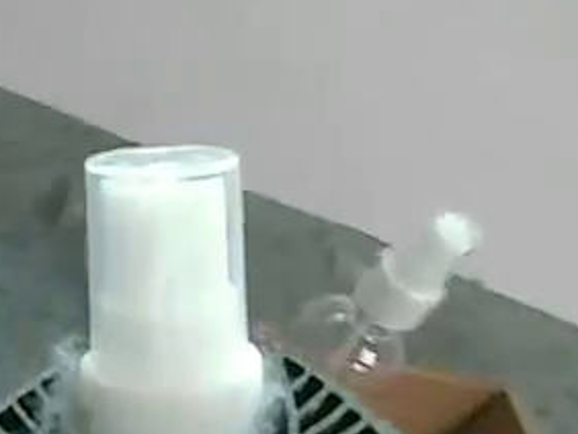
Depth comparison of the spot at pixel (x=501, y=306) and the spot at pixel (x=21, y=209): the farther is the spot at pixel (x=501, y=306).
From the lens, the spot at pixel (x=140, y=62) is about 18.6 inches away.
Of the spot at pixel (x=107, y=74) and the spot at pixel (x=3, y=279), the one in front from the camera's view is the spot at pixel (x=3, y=279).
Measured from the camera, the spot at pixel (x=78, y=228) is 17.7 inches away.
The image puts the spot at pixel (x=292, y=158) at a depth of 19.9 inches.
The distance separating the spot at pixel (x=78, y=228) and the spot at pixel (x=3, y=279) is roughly 2.3 inches.
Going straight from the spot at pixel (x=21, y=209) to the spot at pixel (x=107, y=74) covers 3.4 inches.
